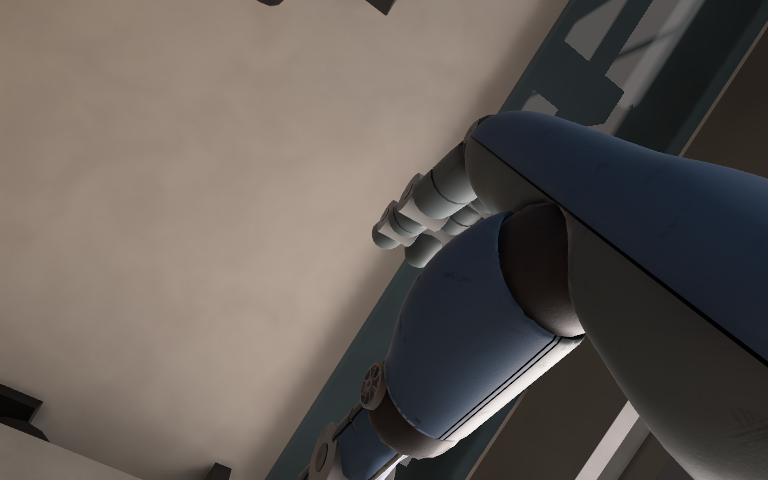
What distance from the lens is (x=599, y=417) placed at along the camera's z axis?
1.549 m

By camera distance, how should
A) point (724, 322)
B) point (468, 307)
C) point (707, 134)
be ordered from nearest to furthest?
point (724, 322) → point (468, 307) → point (707, 134)

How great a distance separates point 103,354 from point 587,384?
1.950 meters

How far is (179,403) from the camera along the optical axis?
1.818 m

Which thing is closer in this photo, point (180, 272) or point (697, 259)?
point (697, 259)

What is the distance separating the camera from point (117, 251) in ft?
5.512

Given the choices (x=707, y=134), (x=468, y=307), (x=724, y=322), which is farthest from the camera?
(x=707, y=134)

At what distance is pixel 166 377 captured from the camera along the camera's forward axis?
179.1 centimetres

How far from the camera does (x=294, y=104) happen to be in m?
1.709

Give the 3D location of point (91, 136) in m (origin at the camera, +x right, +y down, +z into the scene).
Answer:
(-1.104, -0.391, 1.601)

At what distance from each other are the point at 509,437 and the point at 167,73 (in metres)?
2.059

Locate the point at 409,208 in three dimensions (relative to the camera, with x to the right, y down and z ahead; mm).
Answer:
(15, -19, 253)

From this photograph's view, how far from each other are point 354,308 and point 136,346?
91.0 cm

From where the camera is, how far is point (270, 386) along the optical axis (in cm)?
187.6

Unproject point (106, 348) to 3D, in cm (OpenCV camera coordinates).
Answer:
(-113.2, 44.3, 173.0)

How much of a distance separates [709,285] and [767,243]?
0.036ft

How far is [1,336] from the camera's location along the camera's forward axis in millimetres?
1655

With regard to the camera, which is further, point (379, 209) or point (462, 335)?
point (379, 209)

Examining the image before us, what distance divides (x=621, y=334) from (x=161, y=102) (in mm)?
1864

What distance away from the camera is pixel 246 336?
1823 millimetres

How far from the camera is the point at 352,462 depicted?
0.169m

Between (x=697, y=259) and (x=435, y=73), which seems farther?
(x=435, y=73)

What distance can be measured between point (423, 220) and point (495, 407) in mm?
142
